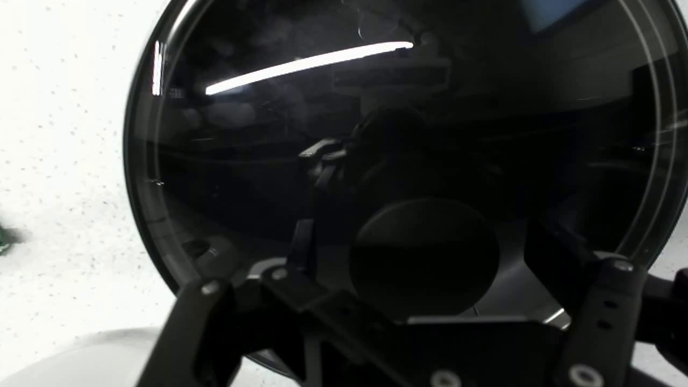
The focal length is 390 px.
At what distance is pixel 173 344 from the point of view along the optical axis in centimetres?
8.5

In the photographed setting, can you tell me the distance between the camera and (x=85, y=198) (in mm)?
271

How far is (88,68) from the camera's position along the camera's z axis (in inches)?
9.22

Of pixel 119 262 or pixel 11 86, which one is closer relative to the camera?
pixel 11 86

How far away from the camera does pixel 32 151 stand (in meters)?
0.256

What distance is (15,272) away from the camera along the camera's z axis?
0.973 feet

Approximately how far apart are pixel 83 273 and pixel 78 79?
148 millimetres

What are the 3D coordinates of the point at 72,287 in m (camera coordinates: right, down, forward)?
(-0.212, 0.076, 0.303)

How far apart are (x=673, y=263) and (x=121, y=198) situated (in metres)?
0.403

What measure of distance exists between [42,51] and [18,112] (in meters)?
0.046

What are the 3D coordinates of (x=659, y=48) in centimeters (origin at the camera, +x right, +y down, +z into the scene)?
(15.2, -6.8, 19.1)

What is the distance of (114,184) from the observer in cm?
26.6

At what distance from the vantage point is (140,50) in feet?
0.755

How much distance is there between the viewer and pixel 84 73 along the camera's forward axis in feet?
0.772

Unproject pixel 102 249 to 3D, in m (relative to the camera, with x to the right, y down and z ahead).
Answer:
(-0.180, 0.044, 0.288)

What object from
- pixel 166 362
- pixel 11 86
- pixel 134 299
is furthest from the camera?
pixel 134 299

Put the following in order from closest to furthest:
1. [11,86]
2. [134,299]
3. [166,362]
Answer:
[166,362]
[11,86]
[134,299]

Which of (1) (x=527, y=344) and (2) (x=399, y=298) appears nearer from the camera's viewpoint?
(1) (x=527, y=344)

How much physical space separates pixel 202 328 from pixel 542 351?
0.075 metres

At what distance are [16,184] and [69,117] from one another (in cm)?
6.7

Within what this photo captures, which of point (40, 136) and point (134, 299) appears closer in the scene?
point (40, 136)

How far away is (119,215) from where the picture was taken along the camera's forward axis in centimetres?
27.6
